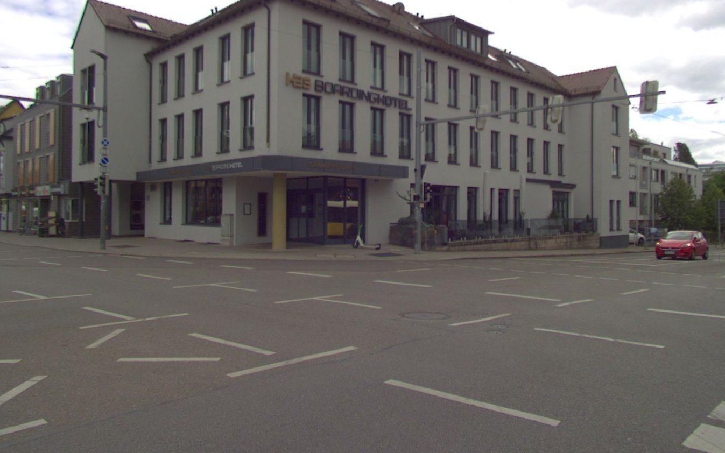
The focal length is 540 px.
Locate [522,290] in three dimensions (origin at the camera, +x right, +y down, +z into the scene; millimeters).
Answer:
(3702, 1439, 12446)

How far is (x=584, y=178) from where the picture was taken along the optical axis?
40.8 metres

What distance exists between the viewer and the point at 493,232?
34.1 meters

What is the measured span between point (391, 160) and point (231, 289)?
1662cm

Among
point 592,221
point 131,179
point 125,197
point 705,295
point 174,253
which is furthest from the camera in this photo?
point 592,221

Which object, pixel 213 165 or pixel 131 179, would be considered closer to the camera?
pixel 213 165

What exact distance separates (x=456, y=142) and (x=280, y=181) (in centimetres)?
1287

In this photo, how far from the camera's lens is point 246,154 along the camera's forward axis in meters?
24.2

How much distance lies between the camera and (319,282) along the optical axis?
13.4 metres

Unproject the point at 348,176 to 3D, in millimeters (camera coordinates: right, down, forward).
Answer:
(-611, -2125, 23407)

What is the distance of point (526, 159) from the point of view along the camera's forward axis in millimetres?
36917

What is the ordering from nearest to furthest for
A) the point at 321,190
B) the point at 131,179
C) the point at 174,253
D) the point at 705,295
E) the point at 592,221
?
the point at 705,295 < the point at 174,253 < the point at 321,190 < the point at 131,179 < the point at 592,221

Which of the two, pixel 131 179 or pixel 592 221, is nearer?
pixel 131 179

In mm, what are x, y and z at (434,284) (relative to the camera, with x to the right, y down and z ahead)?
(1762, 1374, 13309)

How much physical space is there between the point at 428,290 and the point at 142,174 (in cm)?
2411

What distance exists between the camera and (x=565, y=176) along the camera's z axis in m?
41.1

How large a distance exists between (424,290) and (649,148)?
68071 mm

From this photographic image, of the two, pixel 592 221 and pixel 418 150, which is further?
pixel 592 221

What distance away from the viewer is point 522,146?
120 ft

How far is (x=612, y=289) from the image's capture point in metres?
13.1

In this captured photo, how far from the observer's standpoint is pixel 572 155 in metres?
41.4

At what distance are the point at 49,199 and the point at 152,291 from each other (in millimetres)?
29099

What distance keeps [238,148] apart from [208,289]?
45.3ft
